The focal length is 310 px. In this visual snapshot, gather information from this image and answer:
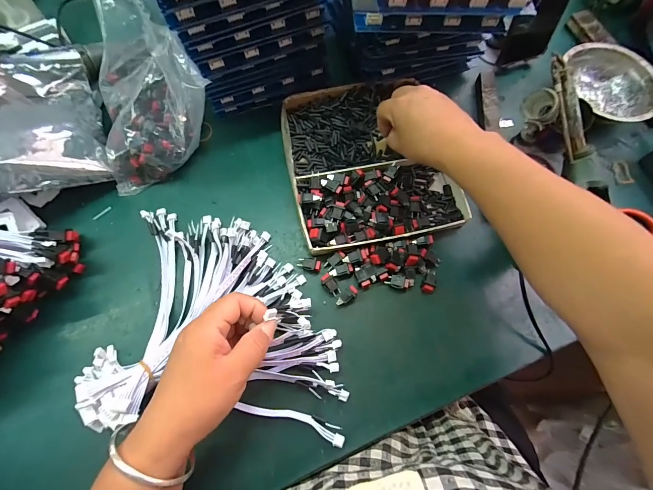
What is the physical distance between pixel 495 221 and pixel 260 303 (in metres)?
0.212

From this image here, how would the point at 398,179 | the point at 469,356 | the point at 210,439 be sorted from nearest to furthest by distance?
the point at 210,439 < the point at 469,356 < the point at 398,179

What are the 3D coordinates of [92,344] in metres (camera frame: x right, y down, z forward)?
(-0.233, 0.099, 0.313)

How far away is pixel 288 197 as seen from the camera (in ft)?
1.223

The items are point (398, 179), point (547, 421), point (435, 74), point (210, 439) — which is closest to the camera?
point (210, 439)

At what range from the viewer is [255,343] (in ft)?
0.798

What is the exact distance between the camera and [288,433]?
0.297 metres

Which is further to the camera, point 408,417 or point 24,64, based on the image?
point 24,64

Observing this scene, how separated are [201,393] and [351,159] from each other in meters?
0.285

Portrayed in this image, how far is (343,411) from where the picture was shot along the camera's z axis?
1.001ft

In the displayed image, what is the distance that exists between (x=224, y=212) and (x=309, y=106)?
0.560 feet

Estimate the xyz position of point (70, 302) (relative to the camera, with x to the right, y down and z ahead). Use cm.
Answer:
(-26.8, 6.0, 32.9)

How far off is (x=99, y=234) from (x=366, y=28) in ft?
1.190

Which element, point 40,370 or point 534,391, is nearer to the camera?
point 40,370

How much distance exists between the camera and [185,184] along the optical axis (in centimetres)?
38.2

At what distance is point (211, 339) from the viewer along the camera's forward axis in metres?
0.233

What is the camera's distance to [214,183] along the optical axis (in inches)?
15.20

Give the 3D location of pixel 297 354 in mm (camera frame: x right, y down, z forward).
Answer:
(-28, 106, 306)

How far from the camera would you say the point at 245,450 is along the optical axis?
28.9cm

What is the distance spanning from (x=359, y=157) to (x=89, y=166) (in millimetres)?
303

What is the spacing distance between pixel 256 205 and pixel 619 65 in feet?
1.698

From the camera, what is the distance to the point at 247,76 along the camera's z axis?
0.372 m
